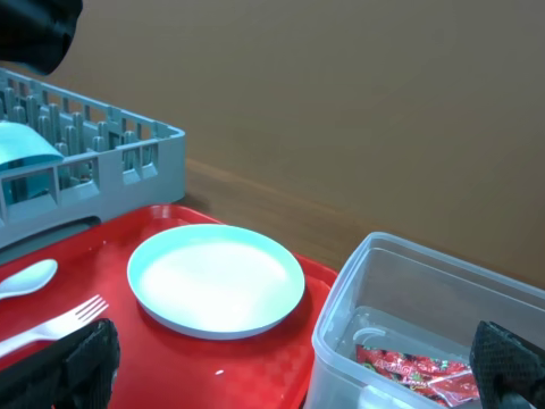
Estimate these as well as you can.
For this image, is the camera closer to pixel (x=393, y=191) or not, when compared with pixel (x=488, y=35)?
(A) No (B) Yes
A
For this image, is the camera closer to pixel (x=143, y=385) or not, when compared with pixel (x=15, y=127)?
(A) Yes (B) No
A
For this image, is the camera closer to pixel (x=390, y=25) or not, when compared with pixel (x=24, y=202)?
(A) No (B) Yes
A
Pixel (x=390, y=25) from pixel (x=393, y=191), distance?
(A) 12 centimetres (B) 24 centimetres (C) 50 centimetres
B
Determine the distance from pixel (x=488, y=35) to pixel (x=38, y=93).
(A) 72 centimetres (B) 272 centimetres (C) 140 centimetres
A
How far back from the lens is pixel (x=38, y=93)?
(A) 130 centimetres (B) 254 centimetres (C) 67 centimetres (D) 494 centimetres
C
